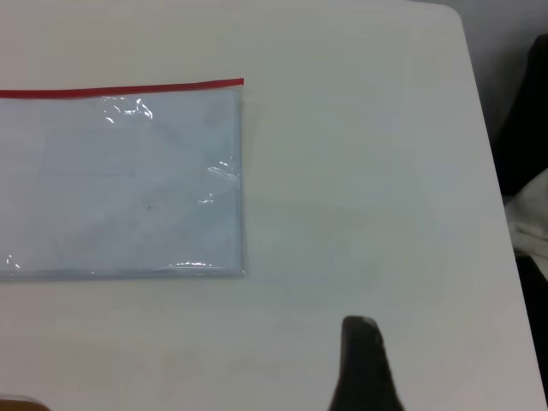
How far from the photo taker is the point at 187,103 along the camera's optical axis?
1.945 ft

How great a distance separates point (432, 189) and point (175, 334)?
30.5cm

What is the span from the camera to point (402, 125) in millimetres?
601

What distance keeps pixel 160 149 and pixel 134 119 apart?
0.051 metres

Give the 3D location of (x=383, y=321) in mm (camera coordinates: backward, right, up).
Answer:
(-477, 104, -102)

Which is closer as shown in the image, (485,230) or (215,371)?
(215,371)

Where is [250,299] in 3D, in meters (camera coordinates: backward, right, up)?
(-0.478, -0.017, -0.082)

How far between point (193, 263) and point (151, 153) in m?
0.137

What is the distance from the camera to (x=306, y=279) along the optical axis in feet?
1.614

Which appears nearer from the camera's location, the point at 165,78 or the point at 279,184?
the point at 279,184

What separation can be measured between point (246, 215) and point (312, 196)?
0.073 metres

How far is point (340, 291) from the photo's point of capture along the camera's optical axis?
0.488 metres

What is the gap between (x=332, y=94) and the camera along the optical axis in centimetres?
61.8

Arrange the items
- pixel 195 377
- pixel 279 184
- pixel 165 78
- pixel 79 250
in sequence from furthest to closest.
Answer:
1. pixel 165 78
2. pixel 279 184
3. pixel 79 250
4. pixel 195 377

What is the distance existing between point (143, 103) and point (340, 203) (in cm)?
24.8

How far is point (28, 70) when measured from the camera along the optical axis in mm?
599

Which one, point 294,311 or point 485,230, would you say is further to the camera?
point 485,230

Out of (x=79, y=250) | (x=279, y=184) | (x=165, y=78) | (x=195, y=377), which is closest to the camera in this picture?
(x=195, y=377)

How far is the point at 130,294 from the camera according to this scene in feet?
1.552

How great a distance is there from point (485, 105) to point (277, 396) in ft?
2.379

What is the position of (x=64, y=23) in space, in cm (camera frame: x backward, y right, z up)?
(-64.2, -25.0, 22.8)

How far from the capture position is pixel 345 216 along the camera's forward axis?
53.2cm

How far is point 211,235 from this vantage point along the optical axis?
50.9 centimetres
